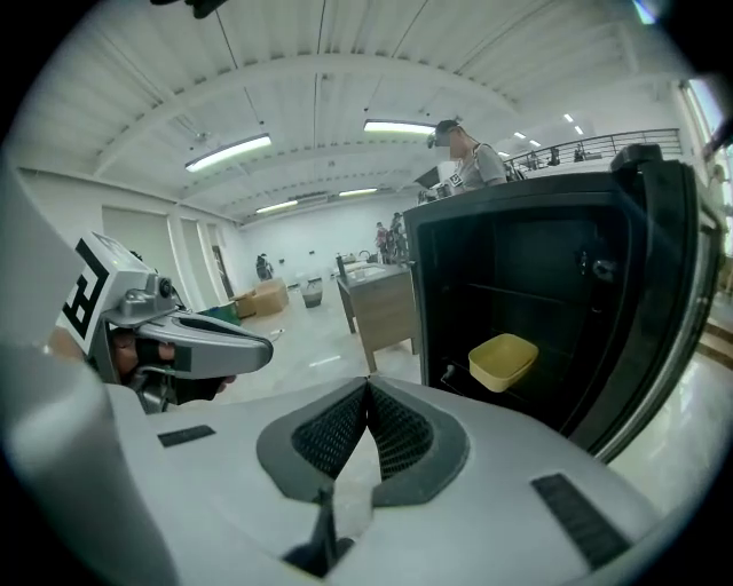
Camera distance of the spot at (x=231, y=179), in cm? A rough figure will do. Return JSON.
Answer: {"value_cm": 228}
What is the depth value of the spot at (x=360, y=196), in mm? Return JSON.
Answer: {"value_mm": 5579}
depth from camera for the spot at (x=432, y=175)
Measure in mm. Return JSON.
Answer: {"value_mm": 4395}
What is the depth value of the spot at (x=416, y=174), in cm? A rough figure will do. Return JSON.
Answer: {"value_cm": 466}
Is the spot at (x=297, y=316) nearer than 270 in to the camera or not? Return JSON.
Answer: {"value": true}
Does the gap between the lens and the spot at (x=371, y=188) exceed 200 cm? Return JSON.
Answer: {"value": true}
